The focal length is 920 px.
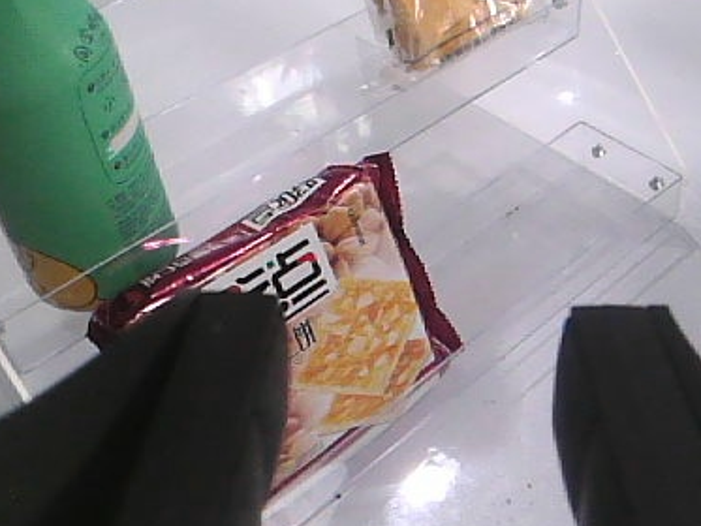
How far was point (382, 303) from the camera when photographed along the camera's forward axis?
0.427 m

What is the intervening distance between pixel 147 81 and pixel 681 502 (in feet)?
2.237

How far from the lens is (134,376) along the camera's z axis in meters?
0.096

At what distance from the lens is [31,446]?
0.275 feet

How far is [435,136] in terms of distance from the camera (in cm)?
62.1

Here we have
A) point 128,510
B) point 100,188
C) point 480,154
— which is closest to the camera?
point 128,510

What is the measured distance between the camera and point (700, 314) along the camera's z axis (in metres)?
0.487

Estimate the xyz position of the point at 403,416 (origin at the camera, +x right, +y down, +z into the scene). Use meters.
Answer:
(0.027, 0.075, 0.471)

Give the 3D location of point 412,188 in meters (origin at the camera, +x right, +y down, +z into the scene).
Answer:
(0.039, -0.047, 0.587)

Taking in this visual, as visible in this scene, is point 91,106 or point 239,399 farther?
point 91,106

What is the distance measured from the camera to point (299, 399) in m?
0.421

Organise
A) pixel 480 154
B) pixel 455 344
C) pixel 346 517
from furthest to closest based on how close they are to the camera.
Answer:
pixel 480 154 > pixel 455 344 > pixel 346 517

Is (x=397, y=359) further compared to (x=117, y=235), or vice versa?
(x=397, y=359)

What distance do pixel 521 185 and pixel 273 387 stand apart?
48.5 centimetres

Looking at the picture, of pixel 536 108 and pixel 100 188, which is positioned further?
pixel 536 108

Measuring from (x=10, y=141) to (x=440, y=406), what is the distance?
0.241 metres

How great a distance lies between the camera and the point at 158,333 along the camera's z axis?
10.6 cm

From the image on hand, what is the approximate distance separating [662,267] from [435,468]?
17.5 centimetres

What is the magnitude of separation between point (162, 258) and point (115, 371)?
30.3 centimetres

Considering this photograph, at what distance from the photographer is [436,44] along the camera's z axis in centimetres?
46.4

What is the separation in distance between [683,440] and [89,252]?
0.326 meters

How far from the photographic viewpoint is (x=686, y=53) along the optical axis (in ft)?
2.124

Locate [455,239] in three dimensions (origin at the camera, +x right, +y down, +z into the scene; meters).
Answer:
(0.063, -0.014, 0.550)
